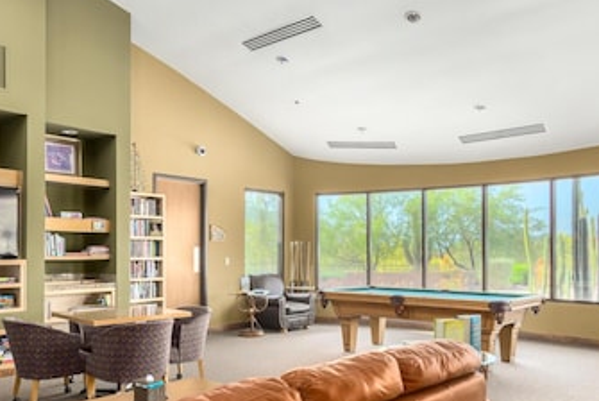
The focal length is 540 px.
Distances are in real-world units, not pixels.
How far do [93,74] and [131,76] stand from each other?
0.91 metres

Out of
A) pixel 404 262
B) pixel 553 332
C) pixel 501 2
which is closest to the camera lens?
pixel 501 2

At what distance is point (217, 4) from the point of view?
5.97m

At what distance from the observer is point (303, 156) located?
9749 mm

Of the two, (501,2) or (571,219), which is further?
(571,219)

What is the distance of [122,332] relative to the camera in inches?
152

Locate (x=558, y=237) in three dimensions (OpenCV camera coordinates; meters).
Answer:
(3.62, 0.54, 7.75)

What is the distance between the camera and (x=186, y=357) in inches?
186

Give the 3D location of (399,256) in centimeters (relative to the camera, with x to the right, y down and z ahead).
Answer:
(168, 97, 920)

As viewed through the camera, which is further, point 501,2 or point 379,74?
point 379,74

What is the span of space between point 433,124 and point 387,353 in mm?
5907

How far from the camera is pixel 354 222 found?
9.58 meters

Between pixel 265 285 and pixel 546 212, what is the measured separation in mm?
4268

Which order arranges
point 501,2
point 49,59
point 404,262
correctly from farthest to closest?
point 404,262 > point 49,59 > point 501,2

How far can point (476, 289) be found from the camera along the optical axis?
27.6 ft

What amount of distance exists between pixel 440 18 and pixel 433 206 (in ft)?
13.5

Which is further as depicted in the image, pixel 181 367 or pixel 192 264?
pixel 192 264

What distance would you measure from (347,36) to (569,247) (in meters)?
4.35

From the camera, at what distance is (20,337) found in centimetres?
400

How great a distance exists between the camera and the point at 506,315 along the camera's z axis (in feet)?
18.4

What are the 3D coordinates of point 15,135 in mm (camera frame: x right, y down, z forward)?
(-2987, -671, 5691)

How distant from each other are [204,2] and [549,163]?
513 centimetres

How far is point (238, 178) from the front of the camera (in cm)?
879
